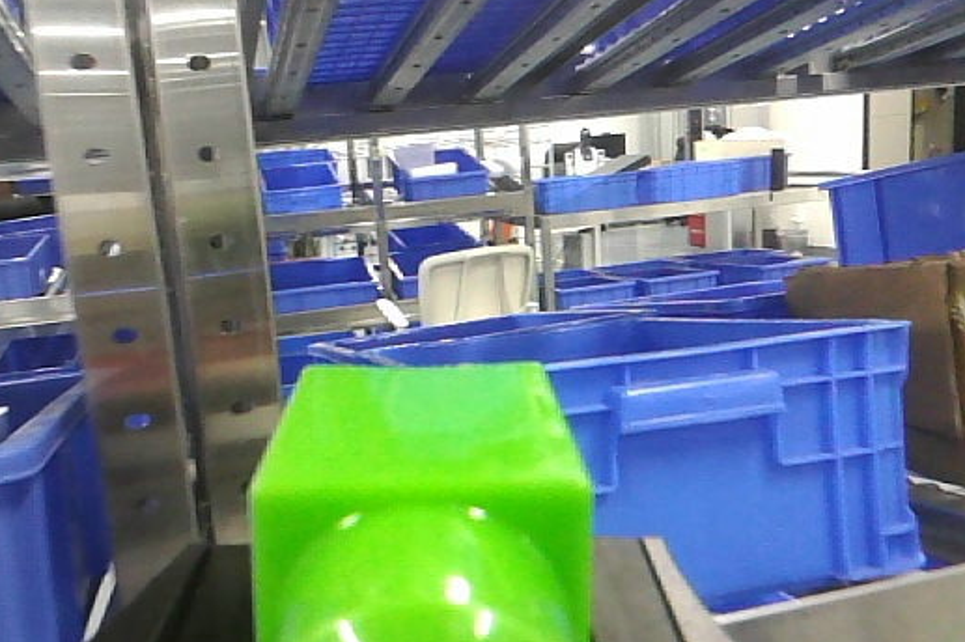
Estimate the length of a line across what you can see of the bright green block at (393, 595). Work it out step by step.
Real span ≈ 3.1 cm
Edge pixels: (252, 595), (590, 595)
Apparent span = 590 - 252 = 338 px
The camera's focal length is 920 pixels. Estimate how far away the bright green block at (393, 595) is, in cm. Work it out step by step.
Depth = focal length · real span / apparent span = 920 · 3.1 / 338 = 8.4 cm
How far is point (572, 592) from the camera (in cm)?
8.4
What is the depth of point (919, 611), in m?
0.522
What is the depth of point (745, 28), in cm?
110.0
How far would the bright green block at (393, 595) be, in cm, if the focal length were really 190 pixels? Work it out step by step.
Depth = focal length · real span / apparent span = 190 · 3.1 / 338 = 1.7 cm
